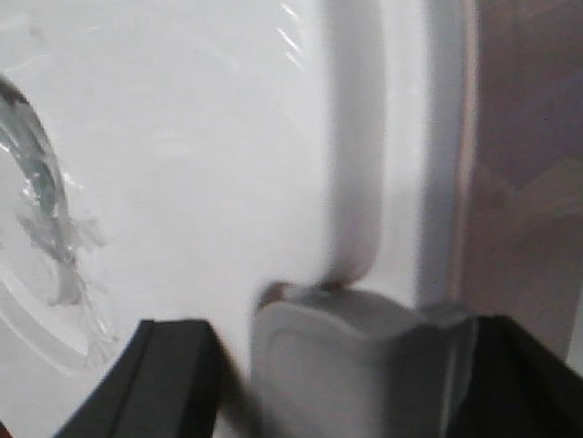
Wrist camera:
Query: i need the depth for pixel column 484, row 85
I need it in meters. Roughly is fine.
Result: 0.08 meters
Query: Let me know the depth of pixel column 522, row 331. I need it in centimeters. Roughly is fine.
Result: 10 centimeters
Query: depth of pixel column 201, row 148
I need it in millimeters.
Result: 105 millimeters
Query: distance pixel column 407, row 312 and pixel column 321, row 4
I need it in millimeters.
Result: 42 millimeters
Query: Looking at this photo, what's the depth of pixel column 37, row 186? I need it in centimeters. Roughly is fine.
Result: 16 centimeters
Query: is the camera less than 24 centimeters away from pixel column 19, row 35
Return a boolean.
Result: true
